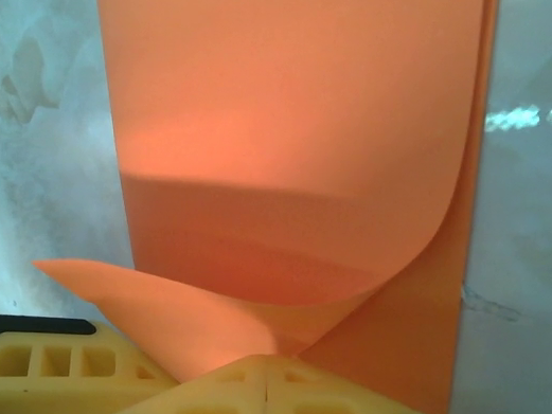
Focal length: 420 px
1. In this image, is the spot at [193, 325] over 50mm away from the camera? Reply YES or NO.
YES
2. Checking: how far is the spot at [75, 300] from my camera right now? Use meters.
I'd say 0.166m.
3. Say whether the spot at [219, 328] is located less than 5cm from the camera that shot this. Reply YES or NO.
NO
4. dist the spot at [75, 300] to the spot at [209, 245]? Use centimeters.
I'd say 9.2cm.
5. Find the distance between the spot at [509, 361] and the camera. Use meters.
About 0.068m from the camera.
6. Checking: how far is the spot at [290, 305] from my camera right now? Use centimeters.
Somewhere near 9.5cm.
